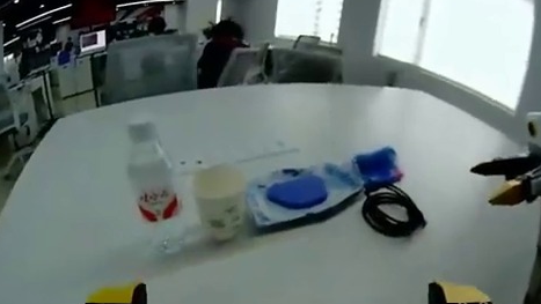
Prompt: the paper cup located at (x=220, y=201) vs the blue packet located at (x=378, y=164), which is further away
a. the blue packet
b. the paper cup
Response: a. the blue packet

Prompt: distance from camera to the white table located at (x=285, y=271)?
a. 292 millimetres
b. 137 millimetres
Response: a. 292 millimetres

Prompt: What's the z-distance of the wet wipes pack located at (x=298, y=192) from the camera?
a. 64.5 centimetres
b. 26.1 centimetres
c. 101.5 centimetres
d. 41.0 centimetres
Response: d. 41.0 centimetres

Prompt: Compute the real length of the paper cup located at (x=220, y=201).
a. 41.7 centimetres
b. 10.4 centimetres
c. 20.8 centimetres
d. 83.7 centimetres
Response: b. 10.4 centimetres

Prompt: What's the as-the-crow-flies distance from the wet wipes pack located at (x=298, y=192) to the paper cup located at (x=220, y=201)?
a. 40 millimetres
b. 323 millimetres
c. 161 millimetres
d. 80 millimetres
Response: c. 161 millimetres

